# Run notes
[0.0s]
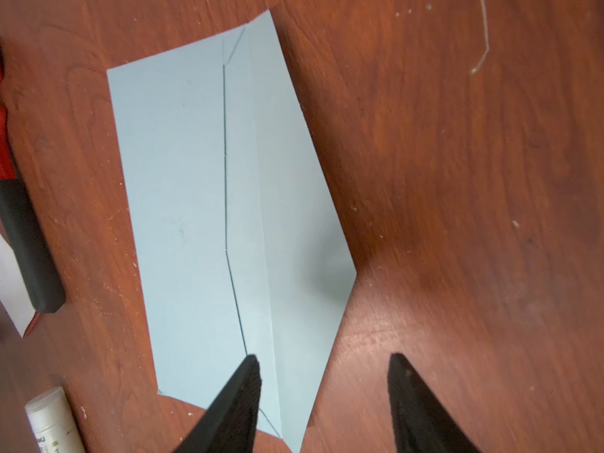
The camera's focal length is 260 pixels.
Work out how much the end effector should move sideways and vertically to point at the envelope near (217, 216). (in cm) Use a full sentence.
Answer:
The lateral and vertical move bringing the gripper in line with the envelope near (217, 216) is 6.1 centimeters left and 2.0 centimeters up.
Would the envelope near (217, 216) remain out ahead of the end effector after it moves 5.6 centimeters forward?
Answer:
Yes
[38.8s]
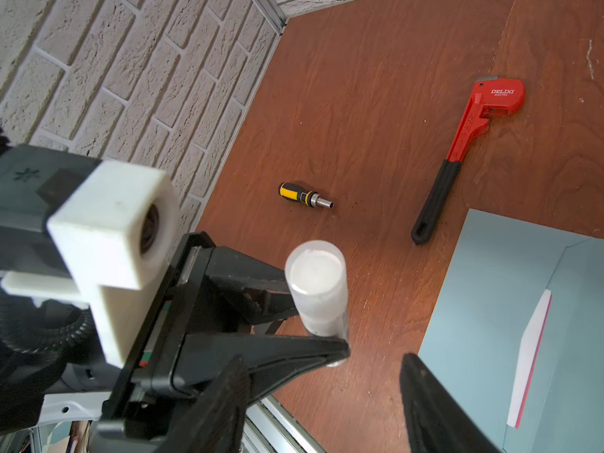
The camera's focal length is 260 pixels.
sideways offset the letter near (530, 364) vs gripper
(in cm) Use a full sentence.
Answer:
The arm's lateral step to align the jaws with the letter near (530, 364) is 20.2 centimeters right.
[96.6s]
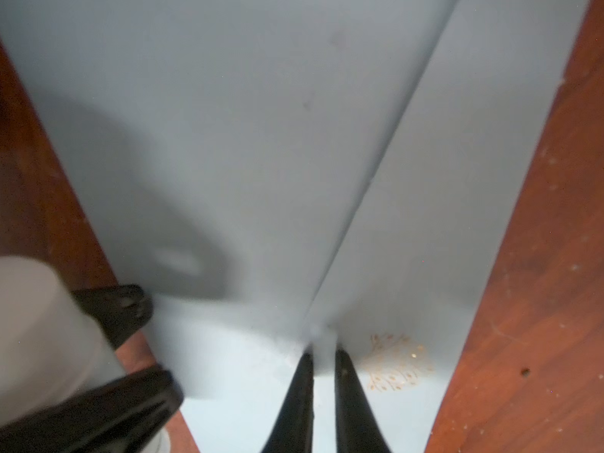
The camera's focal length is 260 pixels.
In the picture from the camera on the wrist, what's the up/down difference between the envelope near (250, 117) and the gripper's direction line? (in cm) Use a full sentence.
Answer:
In the gripper's frame, the envelope near (250, 117) sits relative to its pointing line, up or down, at 8.1 centimeters up.
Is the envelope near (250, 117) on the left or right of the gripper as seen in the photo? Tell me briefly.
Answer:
The envelope near (250, 117) is positioned to the gripper's left.
